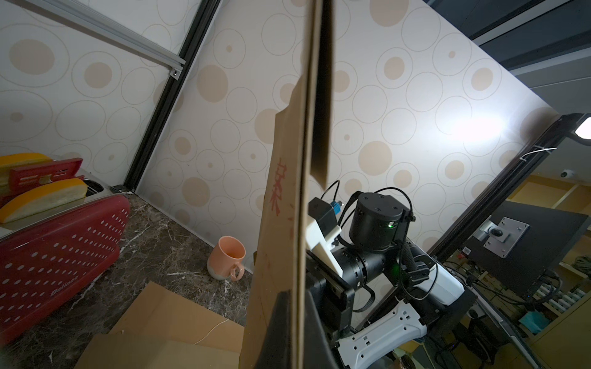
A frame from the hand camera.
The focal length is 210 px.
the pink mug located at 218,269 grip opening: 3.9 in
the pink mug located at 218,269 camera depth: 23.7 in
